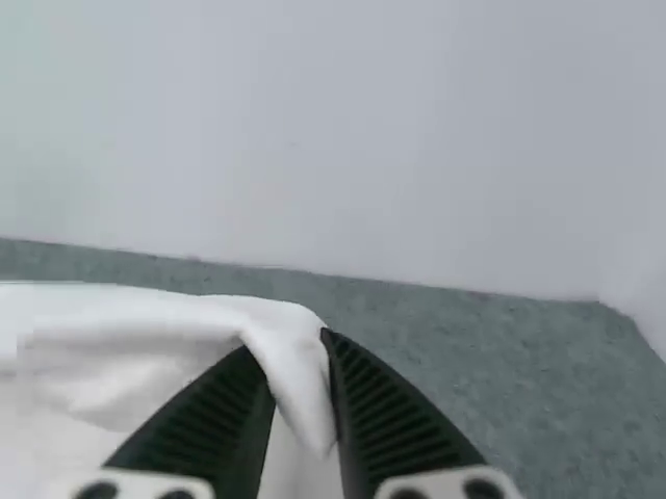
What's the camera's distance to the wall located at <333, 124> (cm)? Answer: It's about 41.5 centimeters away.
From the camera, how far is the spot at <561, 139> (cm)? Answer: Close to 45.5 centimeters.
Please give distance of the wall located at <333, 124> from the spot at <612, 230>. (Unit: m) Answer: It comes to 0.343 meters.
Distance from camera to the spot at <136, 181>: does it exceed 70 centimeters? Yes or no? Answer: No.
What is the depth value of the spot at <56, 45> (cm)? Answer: I'd say 34.9 centimeters.
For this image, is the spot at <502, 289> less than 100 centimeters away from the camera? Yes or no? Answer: Yes.
